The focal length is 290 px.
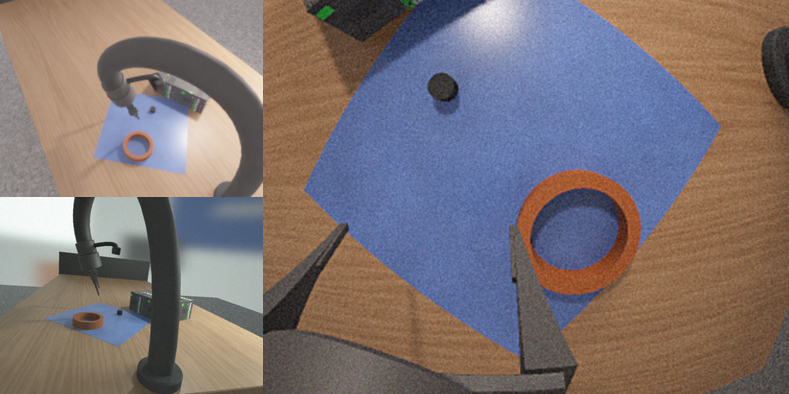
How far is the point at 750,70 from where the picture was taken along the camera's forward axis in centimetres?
21.4

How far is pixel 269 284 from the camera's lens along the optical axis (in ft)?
0.837

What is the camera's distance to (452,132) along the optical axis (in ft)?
0.732

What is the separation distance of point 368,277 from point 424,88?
18.8 cm

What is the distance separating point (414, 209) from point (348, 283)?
118 millimetres

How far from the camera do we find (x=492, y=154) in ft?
0.745

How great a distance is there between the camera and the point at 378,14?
18.2cm

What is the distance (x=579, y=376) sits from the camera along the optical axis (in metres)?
0.274

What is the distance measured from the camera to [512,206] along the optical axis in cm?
23.5

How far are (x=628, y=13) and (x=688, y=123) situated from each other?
0.108 m

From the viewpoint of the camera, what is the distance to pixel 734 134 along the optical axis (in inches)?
8.92

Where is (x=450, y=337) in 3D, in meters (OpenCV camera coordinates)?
(-0.071, 0.141, 0.262)

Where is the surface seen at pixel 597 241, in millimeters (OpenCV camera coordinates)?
(61, 39, 242)

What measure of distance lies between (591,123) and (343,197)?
23.0 centimetres

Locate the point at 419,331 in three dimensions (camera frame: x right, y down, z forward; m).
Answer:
(-0.104, 0.139, 0.261)

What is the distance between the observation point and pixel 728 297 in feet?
0.854

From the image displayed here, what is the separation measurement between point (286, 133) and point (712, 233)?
1.433 ft
